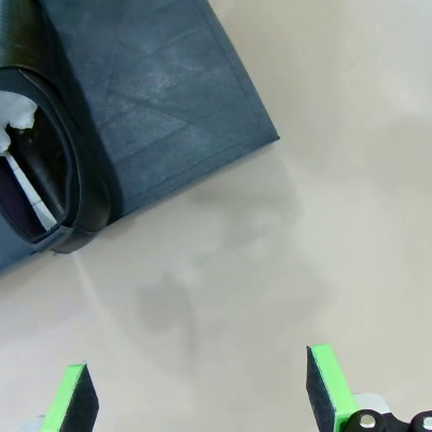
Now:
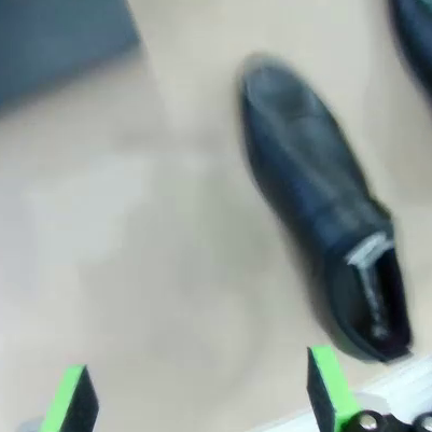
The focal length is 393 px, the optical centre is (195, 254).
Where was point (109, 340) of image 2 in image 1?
[261, 405]
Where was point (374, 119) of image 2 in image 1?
out of view
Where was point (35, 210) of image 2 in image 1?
[191, 293]
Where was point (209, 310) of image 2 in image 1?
[350, 372]
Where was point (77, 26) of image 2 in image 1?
[228, 129]
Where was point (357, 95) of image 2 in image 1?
out of view
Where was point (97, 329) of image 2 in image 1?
[250, 396]
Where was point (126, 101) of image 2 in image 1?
[268, 192]
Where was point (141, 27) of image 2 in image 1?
[272, 122]
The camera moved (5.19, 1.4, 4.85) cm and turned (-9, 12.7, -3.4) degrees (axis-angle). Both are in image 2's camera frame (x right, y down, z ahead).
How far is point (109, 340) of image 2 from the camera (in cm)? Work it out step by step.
Match in image 1: (261, 405)
Lens distortion: too large to triangulate
Depth: about 34.6 cm
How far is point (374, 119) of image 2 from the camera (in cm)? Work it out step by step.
Match in image 1: out of view, so can't triangulate
Depth: about 33.0 cm
